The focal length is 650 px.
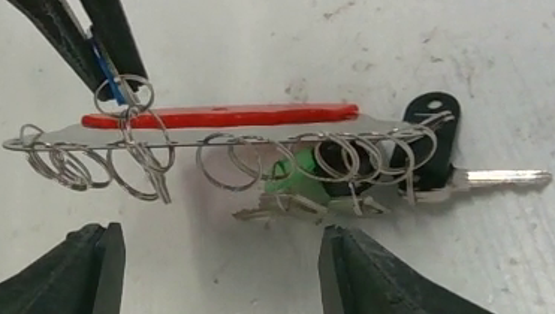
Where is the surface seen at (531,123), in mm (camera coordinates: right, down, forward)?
(96, -13, 252)

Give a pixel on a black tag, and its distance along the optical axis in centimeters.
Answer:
[430, 112], 26.3 centimeters

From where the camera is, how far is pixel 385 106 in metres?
0.28

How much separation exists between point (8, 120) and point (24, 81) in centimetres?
2.9

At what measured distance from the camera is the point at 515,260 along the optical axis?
230mm

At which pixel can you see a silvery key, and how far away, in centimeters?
[494,181], 24.6 centimeters

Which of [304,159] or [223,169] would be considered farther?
[223,169]

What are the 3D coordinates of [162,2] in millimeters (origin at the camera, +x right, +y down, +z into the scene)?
(-69, -91, 381)

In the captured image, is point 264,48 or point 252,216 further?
point 264,48

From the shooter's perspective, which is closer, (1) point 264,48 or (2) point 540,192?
(2) point 540,192

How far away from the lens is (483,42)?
0.914 ft

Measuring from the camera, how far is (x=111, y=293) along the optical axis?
14.7 cm

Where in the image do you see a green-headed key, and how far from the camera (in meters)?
(295, 177), 0.262 meters

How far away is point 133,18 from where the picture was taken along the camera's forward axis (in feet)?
1.26

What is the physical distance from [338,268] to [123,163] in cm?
21.4

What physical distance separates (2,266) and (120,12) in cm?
21.1

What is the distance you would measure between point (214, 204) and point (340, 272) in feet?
0.54

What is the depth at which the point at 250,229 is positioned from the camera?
0.28m

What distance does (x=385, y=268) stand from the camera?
0.375ft

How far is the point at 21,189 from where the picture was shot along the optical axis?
352 millimetres
